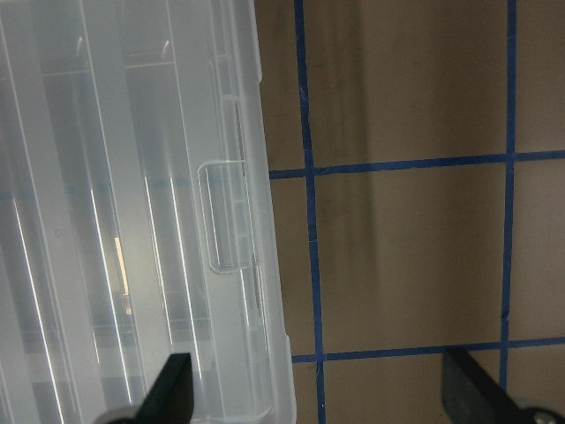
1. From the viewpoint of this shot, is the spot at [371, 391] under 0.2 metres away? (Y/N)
N.
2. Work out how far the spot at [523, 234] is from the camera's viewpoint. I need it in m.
Around 0.499 metres.
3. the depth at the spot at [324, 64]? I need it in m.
Around 0.465 metres.
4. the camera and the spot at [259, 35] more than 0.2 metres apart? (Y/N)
Y.
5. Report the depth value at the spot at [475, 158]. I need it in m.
Around 0.484 metres.
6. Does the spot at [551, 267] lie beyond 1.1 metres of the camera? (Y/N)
N.
